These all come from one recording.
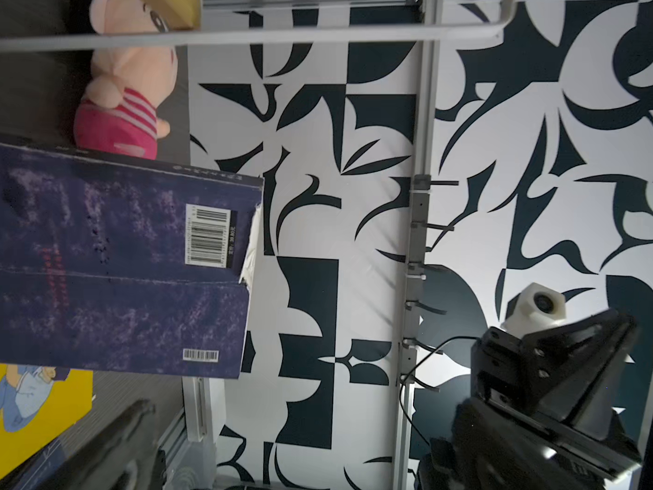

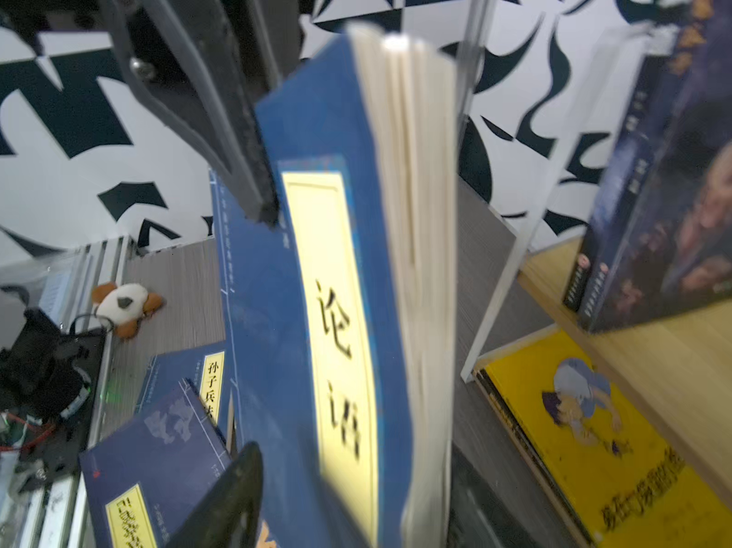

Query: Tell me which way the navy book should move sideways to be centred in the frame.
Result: Right
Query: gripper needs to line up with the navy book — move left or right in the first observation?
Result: Left
